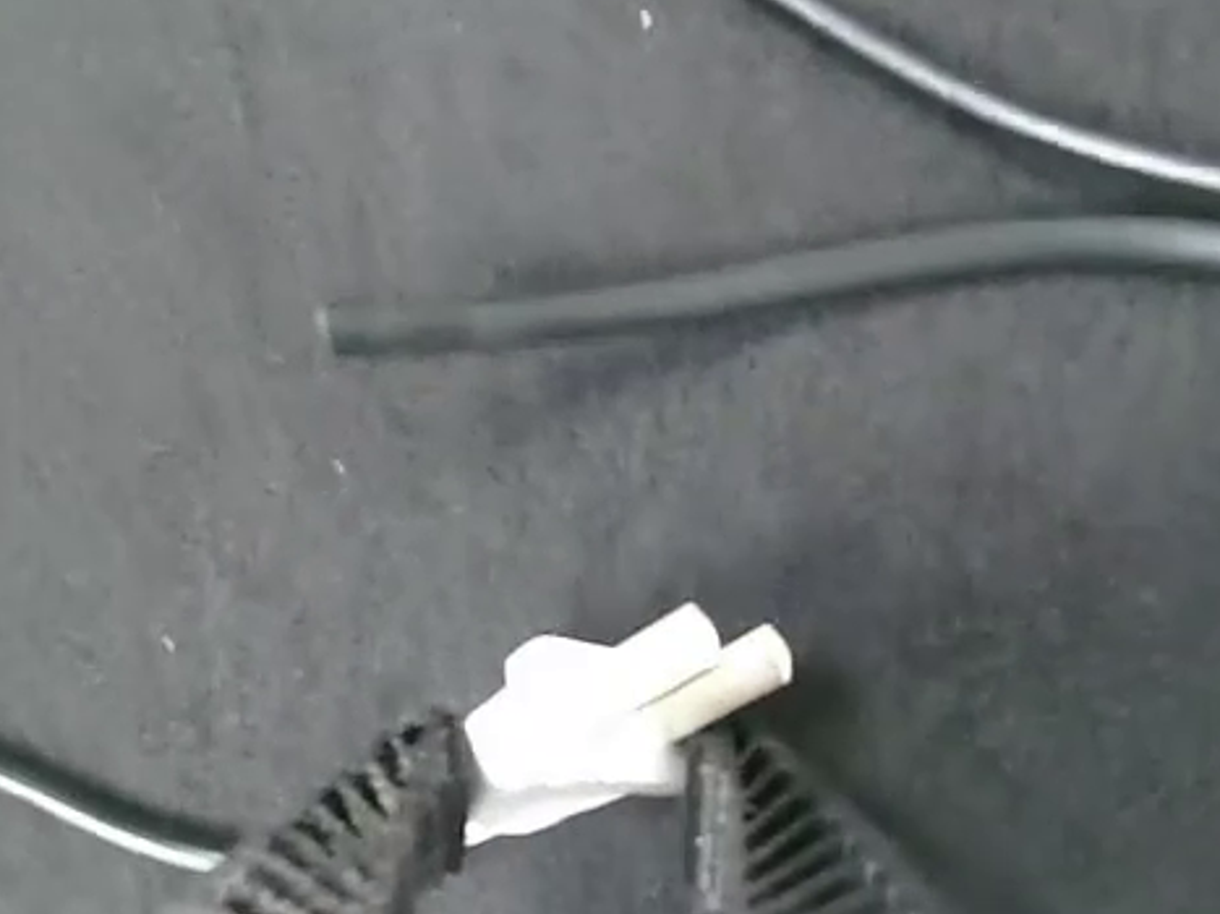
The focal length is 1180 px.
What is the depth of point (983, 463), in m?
0.110
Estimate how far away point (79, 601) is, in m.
0.139
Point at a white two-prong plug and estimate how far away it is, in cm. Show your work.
Position in the image: (578, 735)
Edge pixels: (475, 747), (786, 680)
Size in pixels = √((786 - 475)² + (747 - 680)²) = 318 px
True size ≈ 3.2 cm
Depth = focal length × true size / size in pixels = 1180 × 3.2 / 318 = 11.9 cm
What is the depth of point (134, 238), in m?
0.130
